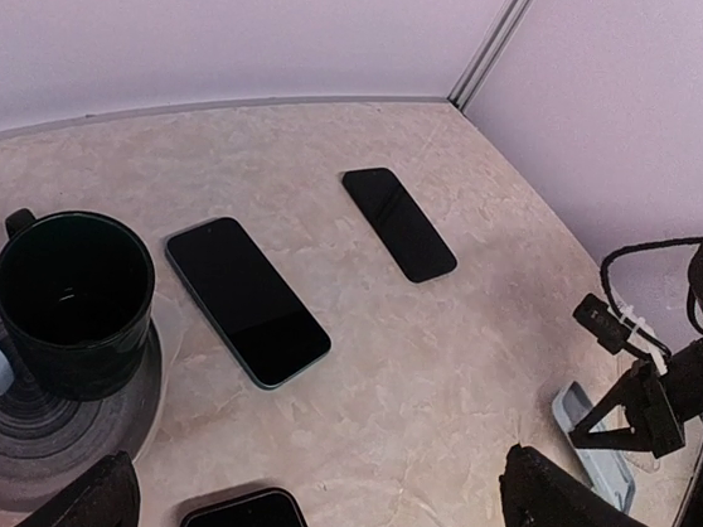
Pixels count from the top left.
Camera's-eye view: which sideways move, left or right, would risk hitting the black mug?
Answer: left
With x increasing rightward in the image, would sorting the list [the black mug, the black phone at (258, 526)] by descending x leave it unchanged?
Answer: no
